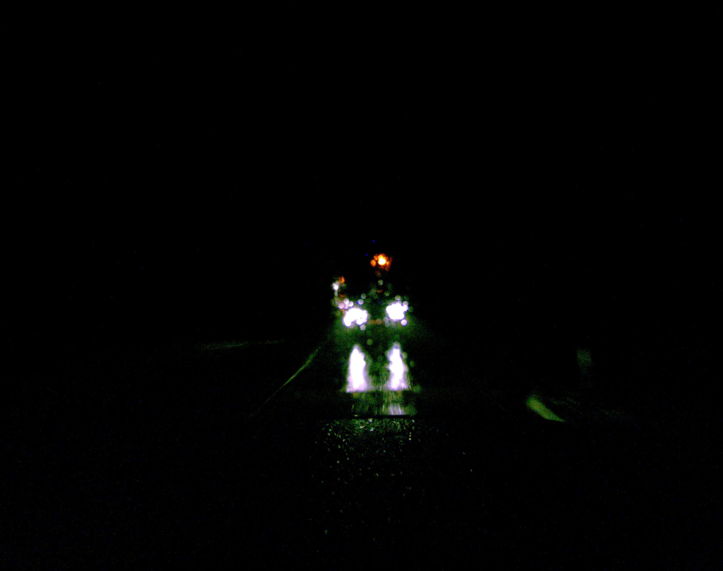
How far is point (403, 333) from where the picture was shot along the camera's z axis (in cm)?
1001

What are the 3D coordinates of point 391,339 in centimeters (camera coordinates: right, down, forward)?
(99, 177, 887)

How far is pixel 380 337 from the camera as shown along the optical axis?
30.7ft

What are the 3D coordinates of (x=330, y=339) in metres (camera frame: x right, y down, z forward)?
(-1.12, 1.75, 8.74)

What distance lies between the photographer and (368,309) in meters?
9.80

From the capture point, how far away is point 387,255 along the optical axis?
40.8m

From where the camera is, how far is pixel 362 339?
9.10 meters

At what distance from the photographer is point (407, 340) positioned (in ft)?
27.9

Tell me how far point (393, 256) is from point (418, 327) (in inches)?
1136

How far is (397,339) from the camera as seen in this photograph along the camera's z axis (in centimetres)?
876

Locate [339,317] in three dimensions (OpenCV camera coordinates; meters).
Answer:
(-1.50, 1.87, 16.55)

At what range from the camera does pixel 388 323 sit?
31.5ft

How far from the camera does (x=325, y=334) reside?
31.7ft

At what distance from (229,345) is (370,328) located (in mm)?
4547
